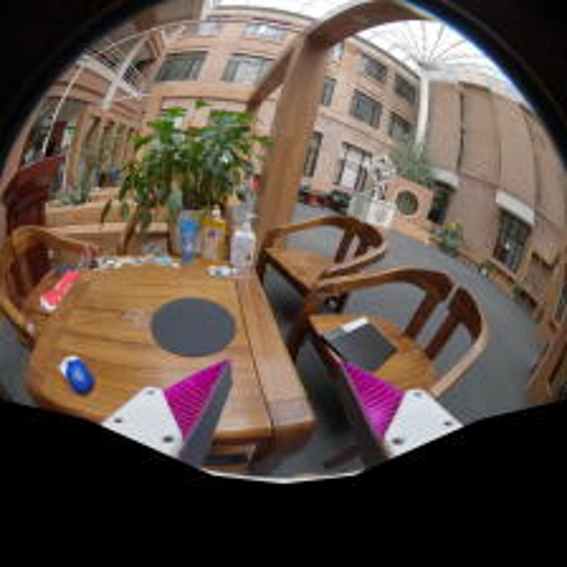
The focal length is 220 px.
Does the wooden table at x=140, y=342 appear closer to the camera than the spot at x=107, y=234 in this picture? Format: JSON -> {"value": true}
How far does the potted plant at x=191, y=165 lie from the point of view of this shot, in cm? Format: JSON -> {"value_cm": 98.8}
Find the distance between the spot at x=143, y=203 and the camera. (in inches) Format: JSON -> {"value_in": 38.6}
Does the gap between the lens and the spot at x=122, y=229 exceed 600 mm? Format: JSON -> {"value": true}
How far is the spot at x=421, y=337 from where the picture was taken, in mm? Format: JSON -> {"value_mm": 1646}
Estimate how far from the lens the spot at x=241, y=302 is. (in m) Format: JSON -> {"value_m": 0.625}
